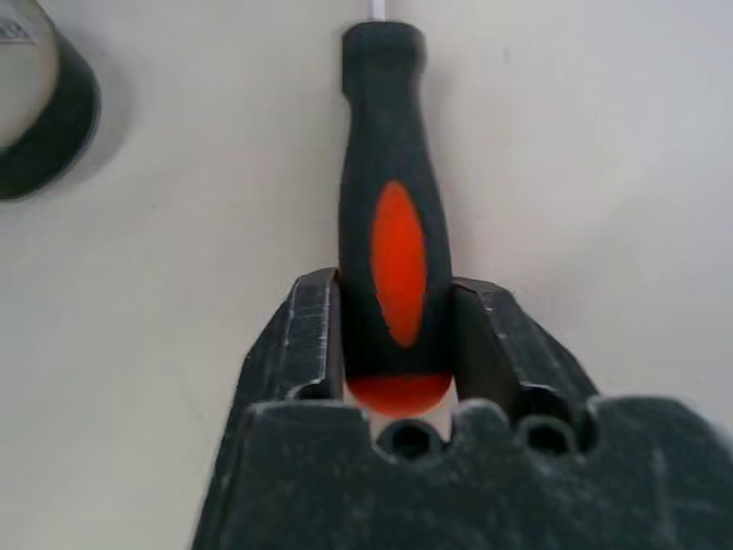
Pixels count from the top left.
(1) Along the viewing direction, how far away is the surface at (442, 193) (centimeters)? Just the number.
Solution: 10.7
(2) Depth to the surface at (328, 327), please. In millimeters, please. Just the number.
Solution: 72
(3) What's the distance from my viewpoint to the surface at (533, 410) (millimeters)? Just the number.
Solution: 65
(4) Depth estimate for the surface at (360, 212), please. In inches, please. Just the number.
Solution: 3.7
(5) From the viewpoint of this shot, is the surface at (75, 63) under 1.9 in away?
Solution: No.
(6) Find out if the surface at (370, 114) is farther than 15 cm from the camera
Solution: No.
